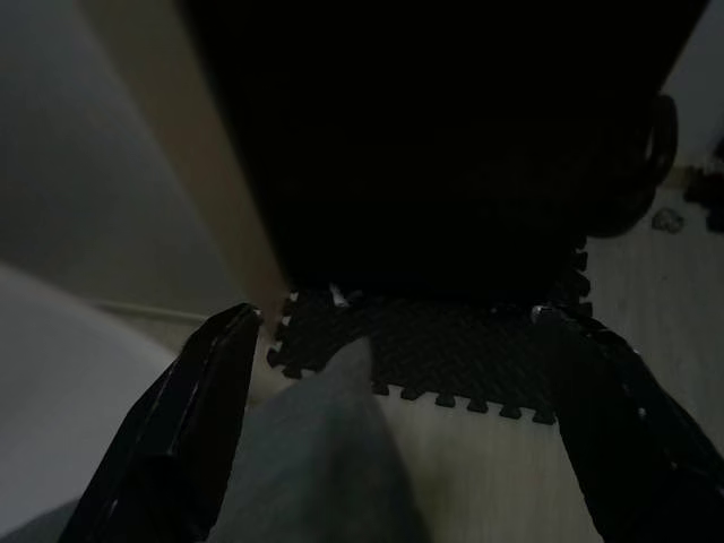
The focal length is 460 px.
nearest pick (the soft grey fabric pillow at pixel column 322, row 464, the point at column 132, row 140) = The soft grey fabric pillow at pixel column 322, row 464
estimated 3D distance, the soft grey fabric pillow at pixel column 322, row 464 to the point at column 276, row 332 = 594 millimeters
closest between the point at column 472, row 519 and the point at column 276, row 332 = The point at column 472, row 519
